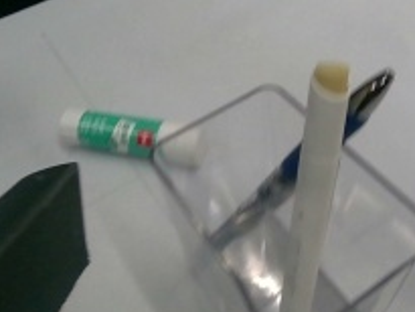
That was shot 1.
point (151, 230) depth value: 26 centimetres.
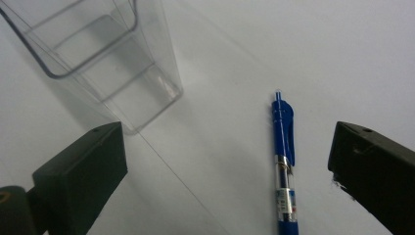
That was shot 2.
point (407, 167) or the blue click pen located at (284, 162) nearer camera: Point (407, 167).
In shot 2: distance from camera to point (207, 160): 16 centimetres.
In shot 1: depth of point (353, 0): 38 centimetres.
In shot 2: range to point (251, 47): 20 centimetres.
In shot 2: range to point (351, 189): 8 centimetres.
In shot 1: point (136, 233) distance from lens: 26 centimetres.
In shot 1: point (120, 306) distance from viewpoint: 24 centimetres.
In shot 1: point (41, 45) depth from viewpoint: 39 centimetres.
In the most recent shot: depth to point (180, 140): 17 centimetres.
